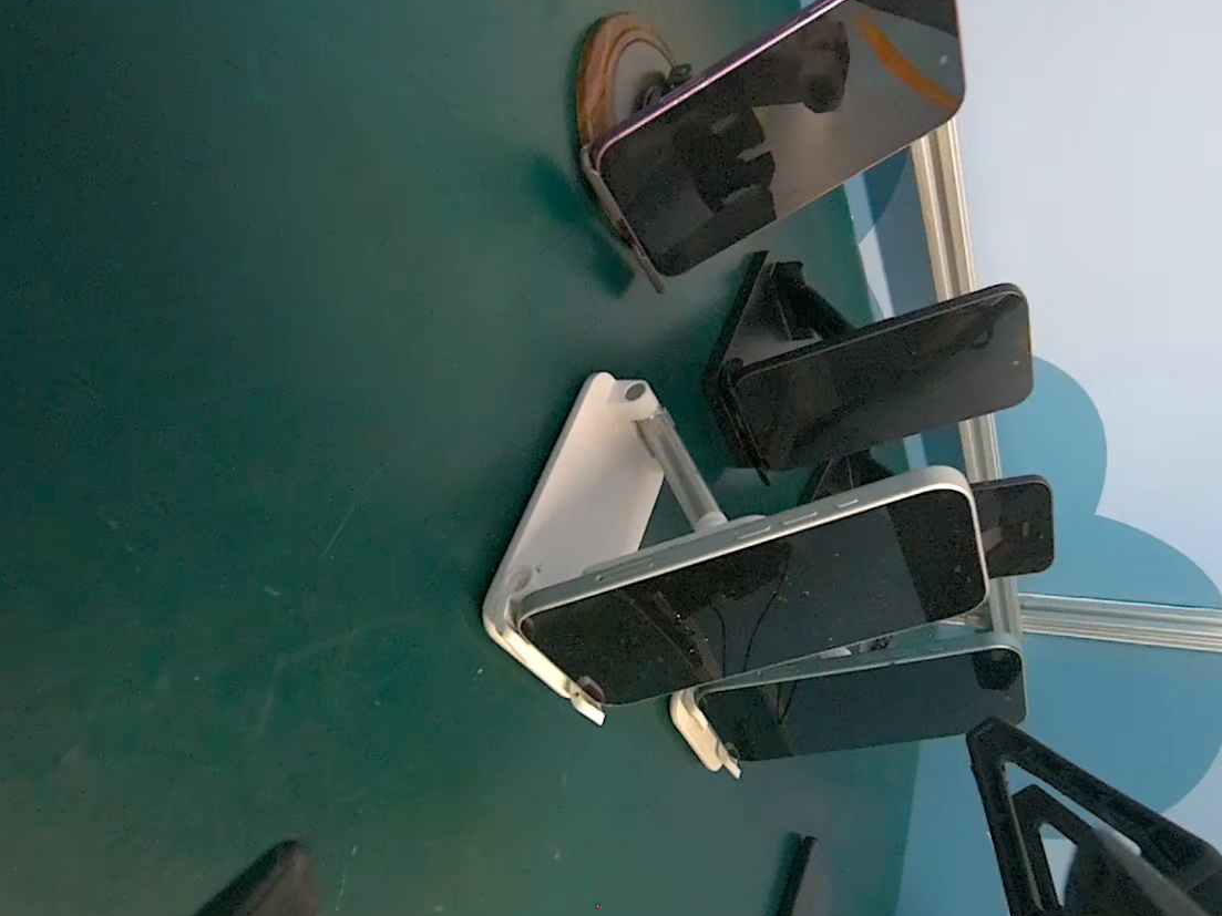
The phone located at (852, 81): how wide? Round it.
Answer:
about 0.06 m
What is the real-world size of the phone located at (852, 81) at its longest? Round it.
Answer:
about 0.14 m
